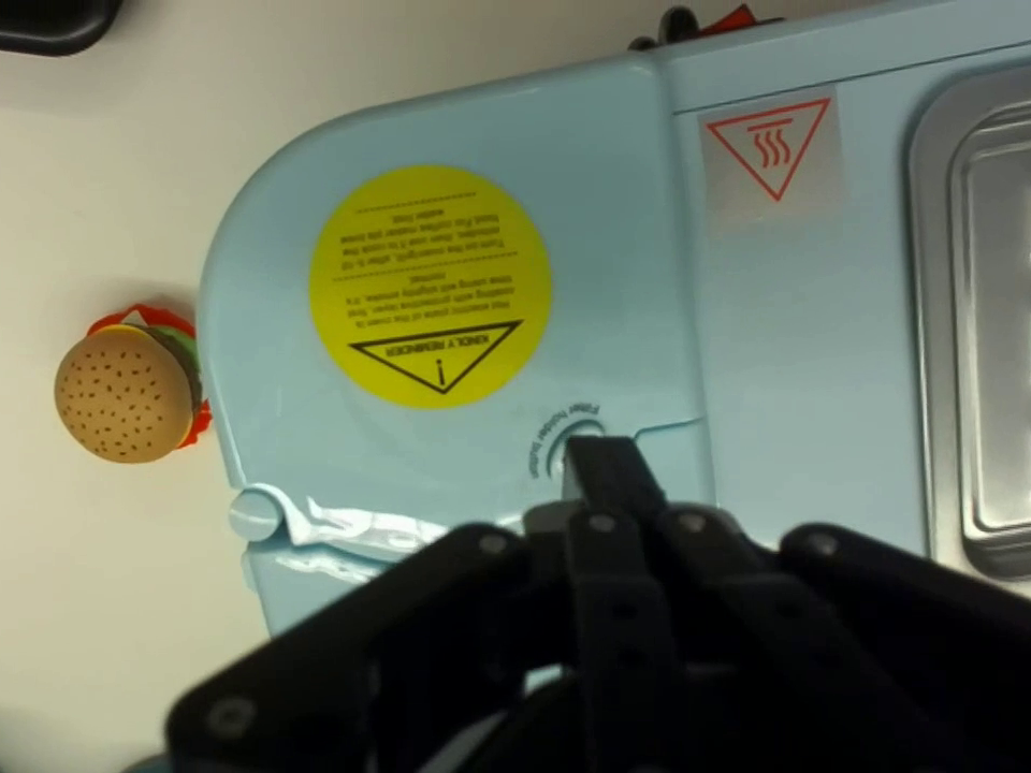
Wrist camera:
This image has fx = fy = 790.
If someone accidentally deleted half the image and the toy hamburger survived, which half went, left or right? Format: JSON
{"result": "right"}
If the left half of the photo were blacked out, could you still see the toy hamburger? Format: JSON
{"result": "no"}
